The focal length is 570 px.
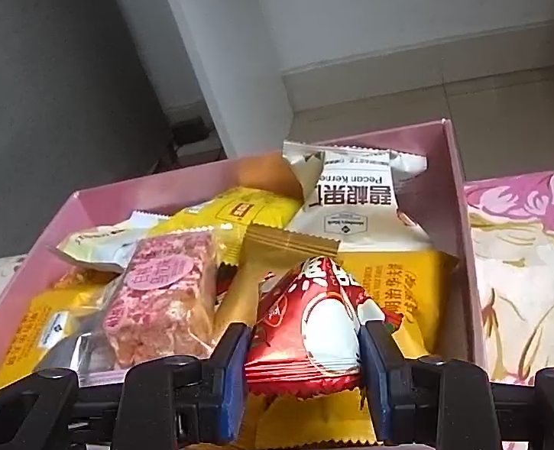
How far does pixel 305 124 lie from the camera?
1170 millimetres

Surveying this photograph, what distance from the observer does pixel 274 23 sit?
1.119m

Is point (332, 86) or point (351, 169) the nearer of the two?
point (351, 169)

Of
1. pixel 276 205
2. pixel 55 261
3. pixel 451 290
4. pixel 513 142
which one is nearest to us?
pixel 451 290

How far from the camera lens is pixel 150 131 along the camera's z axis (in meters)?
1.111

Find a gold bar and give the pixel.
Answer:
(257, 281)

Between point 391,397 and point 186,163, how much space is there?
1094 millimetres

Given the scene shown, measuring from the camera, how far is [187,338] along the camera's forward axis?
0.619ft

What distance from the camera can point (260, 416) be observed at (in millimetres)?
193

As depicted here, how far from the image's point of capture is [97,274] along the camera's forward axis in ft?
1.038

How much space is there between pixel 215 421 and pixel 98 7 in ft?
3.329

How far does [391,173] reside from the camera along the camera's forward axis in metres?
0.285

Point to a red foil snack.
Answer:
[311, 327]

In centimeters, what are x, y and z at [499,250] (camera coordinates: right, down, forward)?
(11.2, 1.4, 27.3)

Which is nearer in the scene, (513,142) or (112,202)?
(112,202)

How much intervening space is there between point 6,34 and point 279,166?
0.599 m

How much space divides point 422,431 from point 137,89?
106.8 centimetres

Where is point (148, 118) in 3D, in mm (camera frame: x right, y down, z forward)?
(-258, -212, 1110)

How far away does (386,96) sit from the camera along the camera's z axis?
3.820 feet
